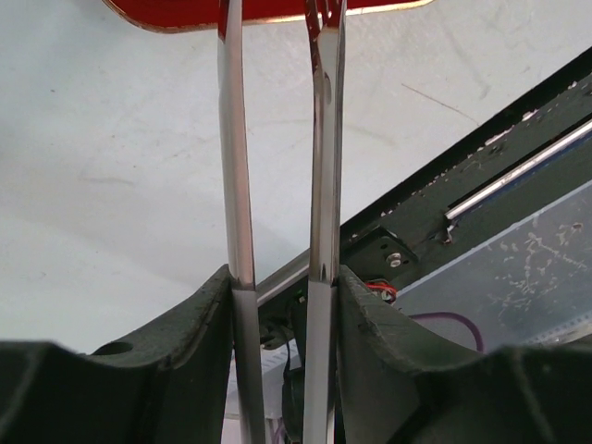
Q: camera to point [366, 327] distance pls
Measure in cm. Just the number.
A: 8.6
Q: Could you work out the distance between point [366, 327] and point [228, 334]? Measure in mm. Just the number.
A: 43
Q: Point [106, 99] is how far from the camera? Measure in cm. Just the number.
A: 21.2
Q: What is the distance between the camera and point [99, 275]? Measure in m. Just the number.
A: 0.316
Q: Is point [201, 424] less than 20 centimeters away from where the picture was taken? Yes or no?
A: yes
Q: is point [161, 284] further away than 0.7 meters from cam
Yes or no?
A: no
